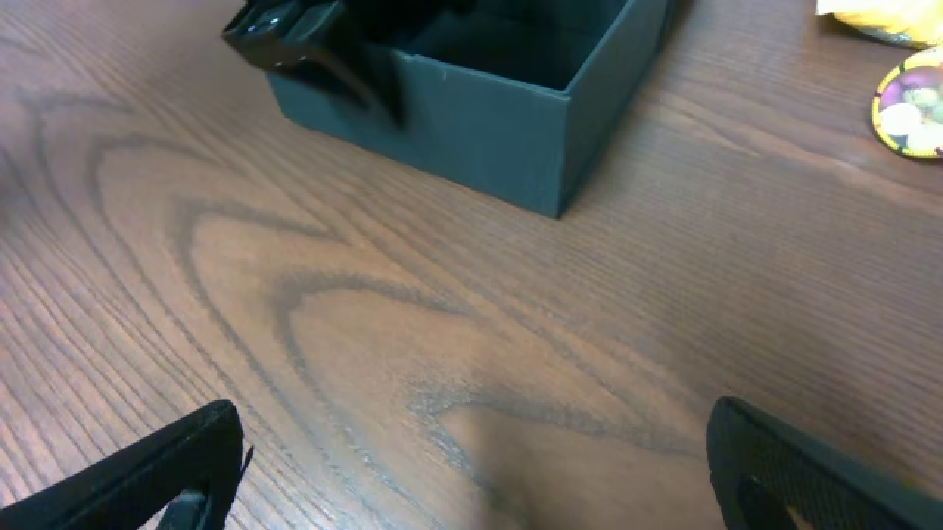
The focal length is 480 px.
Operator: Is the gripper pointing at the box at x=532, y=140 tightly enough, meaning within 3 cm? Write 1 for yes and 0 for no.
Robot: 0
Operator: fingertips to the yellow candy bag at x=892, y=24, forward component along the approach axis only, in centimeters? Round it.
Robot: 27 cm.
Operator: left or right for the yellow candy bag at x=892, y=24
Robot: Right.
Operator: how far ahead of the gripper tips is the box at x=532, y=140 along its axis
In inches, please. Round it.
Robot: 6 in.
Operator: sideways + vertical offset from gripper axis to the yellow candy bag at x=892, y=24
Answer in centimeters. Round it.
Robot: Right: 27 cm, up: 8 cm.
